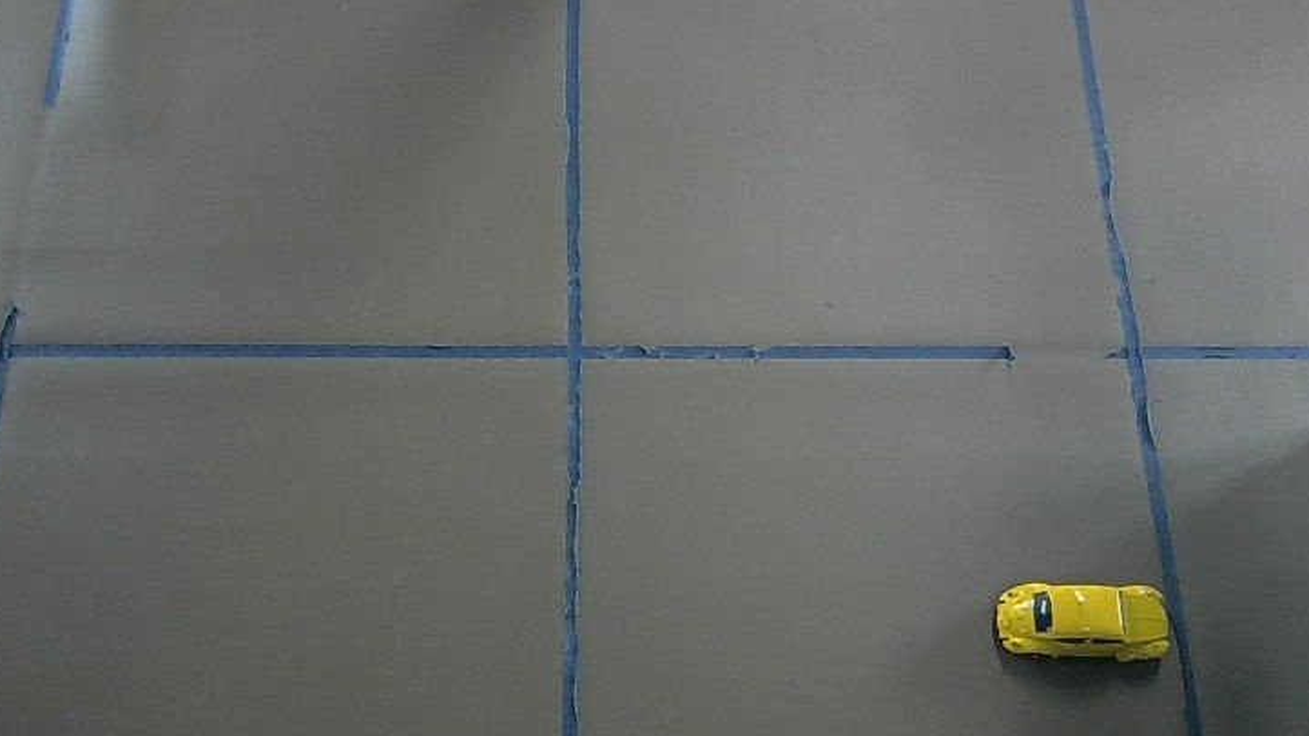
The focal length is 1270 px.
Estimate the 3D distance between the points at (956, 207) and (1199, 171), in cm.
18.9
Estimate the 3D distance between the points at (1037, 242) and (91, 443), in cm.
69.1
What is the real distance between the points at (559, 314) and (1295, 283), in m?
0.54
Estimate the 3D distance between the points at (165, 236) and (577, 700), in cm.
45.9
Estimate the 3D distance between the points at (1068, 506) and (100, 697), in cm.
64.9
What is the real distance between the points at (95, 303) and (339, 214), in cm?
18.5
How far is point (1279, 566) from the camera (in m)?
0.85
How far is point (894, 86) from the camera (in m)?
0.98
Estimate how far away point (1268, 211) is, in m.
0.94
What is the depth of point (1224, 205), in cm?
94.2
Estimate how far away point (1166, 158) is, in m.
0.96
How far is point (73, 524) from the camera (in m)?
0.85
